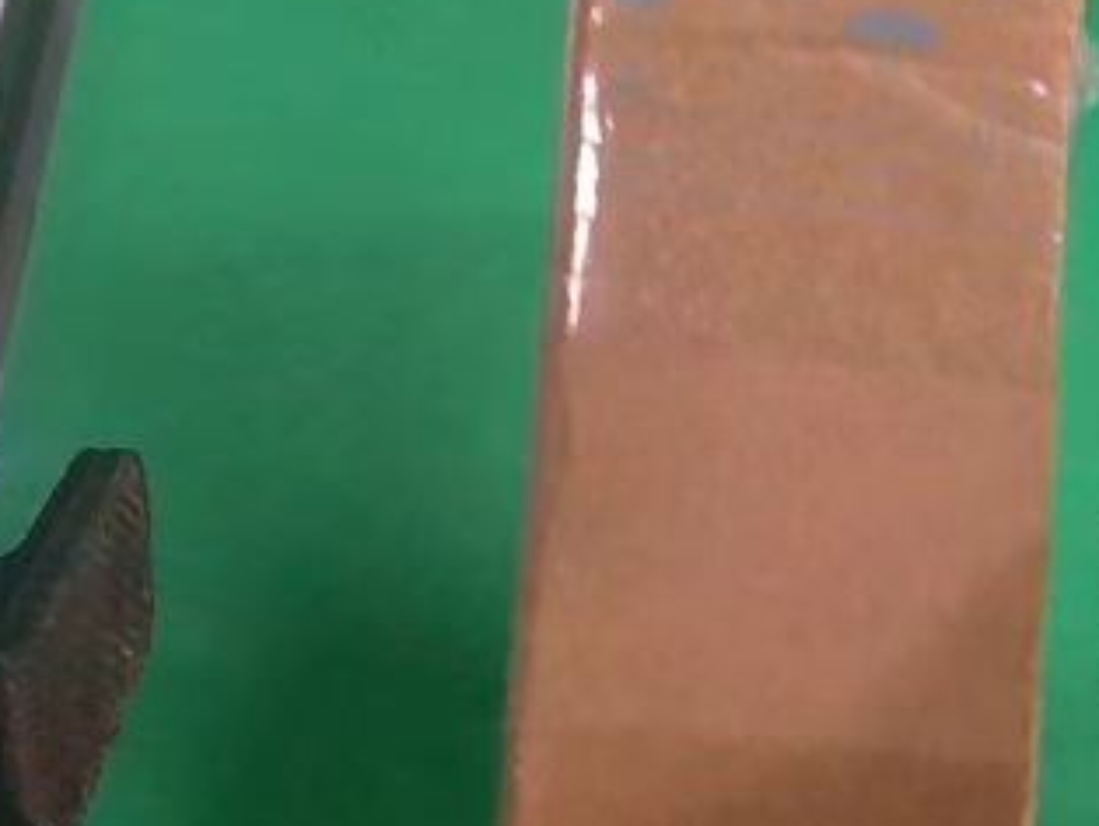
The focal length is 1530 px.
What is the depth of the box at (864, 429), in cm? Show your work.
Actual size ≈ 4.8 cm
Opposite edges: (540, 407), (1053, 443)
Size in pixels = √((1053 − 540)² + (443 − 407)²) = 514 px
Depth = focal length × actual size / size in pixels = 1530 × 4.8 / 514 = 14.3 cm
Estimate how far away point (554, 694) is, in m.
0.143
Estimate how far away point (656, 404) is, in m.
0.144
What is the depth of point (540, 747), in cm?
14.3
